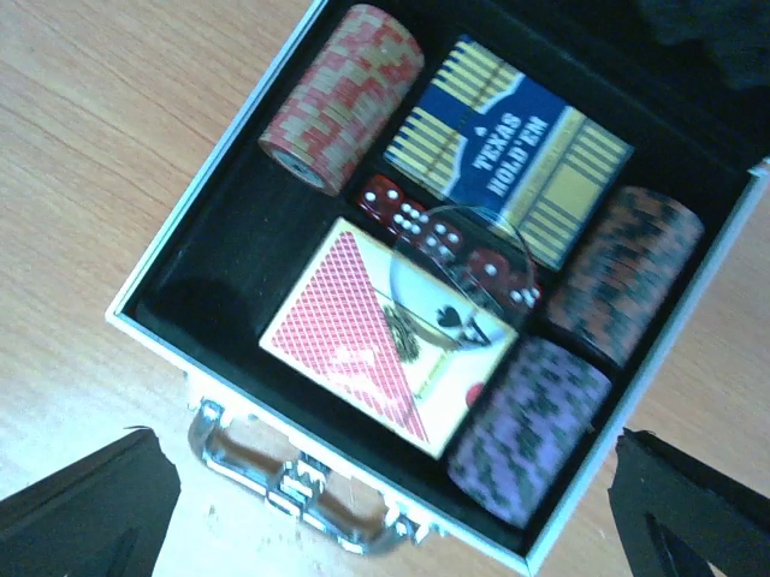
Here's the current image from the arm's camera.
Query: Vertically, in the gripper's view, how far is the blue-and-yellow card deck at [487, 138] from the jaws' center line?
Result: up 42 mm
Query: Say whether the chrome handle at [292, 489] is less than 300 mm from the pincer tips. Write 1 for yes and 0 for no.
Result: 1
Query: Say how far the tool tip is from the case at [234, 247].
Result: around 138 mm
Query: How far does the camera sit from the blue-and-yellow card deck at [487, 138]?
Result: around 205 mm
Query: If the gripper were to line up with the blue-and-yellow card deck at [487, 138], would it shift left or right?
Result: right
